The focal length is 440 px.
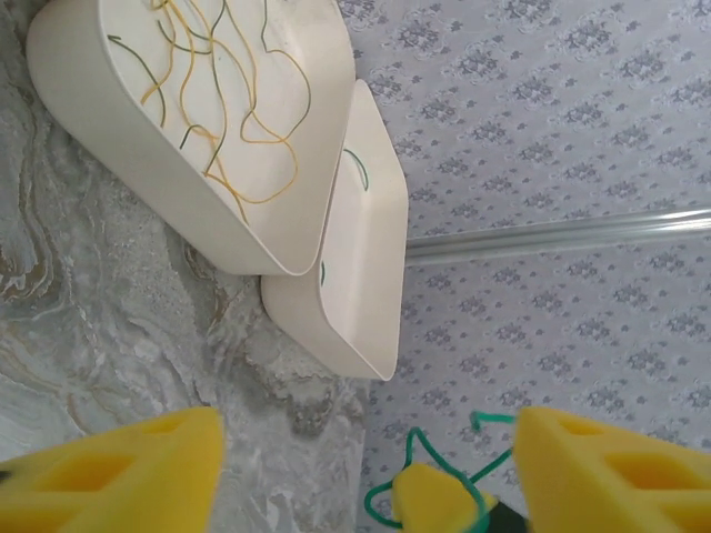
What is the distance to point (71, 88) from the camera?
0.234 m

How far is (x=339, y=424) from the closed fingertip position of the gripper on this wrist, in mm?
537

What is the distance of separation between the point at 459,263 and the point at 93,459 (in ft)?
2.747

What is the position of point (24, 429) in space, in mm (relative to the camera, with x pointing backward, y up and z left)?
(-233, -88, 181)

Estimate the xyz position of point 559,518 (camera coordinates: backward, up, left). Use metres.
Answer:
(-0.074, -0.043, -0.034)

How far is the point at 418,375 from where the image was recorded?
77.7 cm

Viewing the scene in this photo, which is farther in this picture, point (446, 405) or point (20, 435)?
point (446, 405)

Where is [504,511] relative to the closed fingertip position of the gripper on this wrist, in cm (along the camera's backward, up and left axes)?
(-6.6, -5.5, -5.2)

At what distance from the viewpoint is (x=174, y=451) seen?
74 mm

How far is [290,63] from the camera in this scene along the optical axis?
54.8 centimetres

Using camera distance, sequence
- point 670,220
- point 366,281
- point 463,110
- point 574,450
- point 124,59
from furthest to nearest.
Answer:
point 670,220 → point 366,281 → point 463,110 → point 124,59 → point 574,450

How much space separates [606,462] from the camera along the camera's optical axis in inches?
2.65

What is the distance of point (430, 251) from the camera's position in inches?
35.09

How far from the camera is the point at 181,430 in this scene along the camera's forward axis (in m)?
0.078

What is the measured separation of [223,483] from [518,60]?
58.2 cm

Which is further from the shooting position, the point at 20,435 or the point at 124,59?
the point at 124,59

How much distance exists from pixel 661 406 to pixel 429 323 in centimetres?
37.8

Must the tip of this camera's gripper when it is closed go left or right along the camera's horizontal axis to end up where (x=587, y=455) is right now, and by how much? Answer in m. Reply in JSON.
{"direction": "right", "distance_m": 0.034}

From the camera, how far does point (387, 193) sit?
752 millimetres

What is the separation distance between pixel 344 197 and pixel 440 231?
0.265m

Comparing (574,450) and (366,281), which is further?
(366,281)

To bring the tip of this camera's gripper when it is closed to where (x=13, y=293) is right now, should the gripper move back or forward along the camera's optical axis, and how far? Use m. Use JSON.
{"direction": "forward", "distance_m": 0.141}

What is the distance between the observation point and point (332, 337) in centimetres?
45.1

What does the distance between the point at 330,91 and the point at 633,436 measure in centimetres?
54.3

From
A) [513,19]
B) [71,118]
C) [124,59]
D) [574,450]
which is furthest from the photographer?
[513,19]

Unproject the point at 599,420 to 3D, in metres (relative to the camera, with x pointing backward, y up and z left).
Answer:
(-0.641, -0.227, -0.354)

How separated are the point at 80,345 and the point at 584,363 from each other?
2.255 ft
